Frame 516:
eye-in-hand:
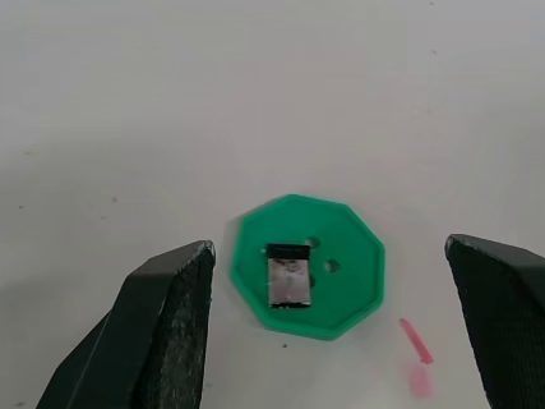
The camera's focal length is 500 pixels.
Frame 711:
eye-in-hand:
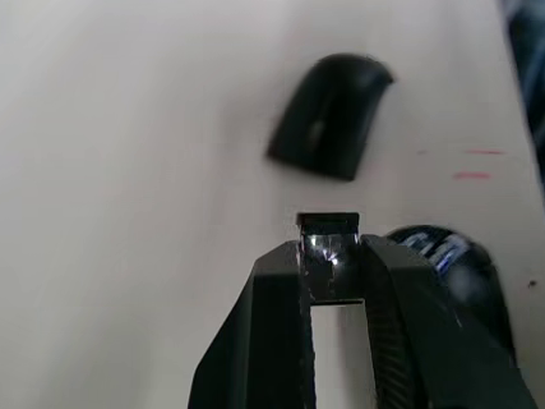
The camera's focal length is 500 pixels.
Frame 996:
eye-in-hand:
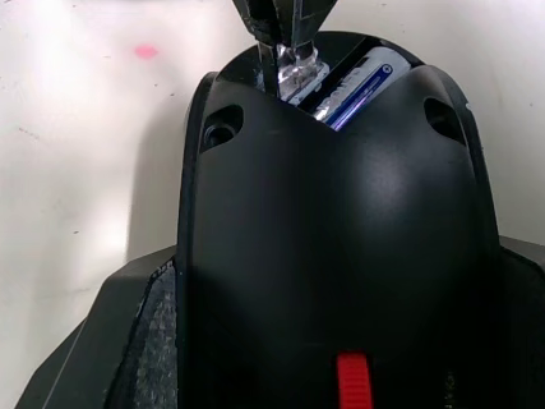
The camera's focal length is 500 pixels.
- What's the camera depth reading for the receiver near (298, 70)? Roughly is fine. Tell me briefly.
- About 10 centimetres.
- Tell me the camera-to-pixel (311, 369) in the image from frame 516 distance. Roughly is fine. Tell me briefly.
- About 13 centimetres.
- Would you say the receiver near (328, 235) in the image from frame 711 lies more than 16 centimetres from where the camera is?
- Nope
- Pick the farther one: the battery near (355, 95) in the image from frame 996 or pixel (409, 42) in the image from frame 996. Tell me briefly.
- I'd go with pixel (409, 42) in the image from frame 996.
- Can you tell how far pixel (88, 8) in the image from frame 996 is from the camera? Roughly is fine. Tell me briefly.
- Roughly 13 centimetres.
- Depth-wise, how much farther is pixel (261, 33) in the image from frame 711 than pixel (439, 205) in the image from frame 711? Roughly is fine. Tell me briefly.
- Pixel (261, 33) in the image from frame 711 sits 11 centimetres further back.
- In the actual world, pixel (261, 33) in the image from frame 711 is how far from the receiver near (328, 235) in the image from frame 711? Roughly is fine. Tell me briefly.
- Somewhere around 31 centimetres.
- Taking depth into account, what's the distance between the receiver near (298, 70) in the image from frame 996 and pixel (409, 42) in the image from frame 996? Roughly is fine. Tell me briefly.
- Looks like 5 centimetres.
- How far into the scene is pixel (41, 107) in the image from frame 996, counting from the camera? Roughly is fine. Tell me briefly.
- It's 12 centimetres away.
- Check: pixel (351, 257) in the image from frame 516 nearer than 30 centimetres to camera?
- Yep
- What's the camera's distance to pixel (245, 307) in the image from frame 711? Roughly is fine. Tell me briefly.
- Depth: 8 centimetres.
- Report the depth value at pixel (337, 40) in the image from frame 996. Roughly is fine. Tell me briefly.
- I'd estimate 11 centimetres.
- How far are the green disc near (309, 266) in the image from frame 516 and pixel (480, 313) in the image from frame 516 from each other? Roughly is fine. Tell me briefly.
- Roughly 7 centimetres.
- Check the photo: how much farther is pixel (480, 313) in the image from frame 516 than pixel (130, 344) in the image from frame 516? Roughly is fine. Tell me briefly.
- by 2 centimetres
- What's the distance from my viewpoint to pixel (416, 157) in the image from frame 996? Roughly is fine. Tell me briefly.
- It's about 9 centimetres away.
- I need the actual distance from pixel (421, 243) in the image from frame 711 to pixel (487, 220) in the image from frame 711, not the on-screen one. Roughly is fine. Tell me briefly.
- I get 5 centimetres.
